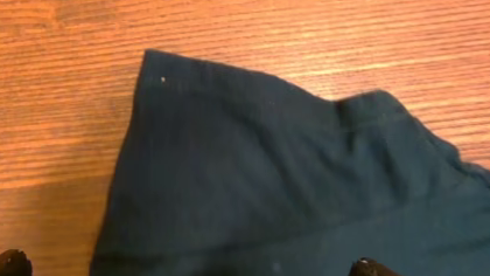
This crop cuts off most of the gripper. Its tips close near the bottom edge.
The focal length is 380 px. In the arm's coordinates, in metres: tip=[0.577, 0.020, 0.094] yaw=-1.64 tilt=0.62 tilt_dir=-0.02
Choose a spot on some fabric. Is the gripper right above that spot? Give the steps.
Fabric: at (279, 183)
Where the gripper would land: (196, 236)
Offset right in the image ≈ 0.041 m
Offset up in the image ≈ 0.027 m
Image right, in the arm's axes = (cos(yaw), sin(yaw)) = (cos(-1.64), sin(-1.64)) = (-0.069, -0.998)
Image up, in the arm's axes = (-sin(yaw), cos(yaw)) = (0.998, -0.069)
Move = offset right × image right + offset up × image up = 0.041 × (-0.069, -0.998) + 0.027 × (0.998, -0.069) = (0.024, -0.043) m
Goal = tip + move = (0.577, 0.020) + (0.024, -0.043) = (0.601, -0.023) m
Length of the move = √(0.024² + (-0.043)²) = 0.049 m
Lined up (within 0.02 m)? 0.049 ≥ 0.02, so no
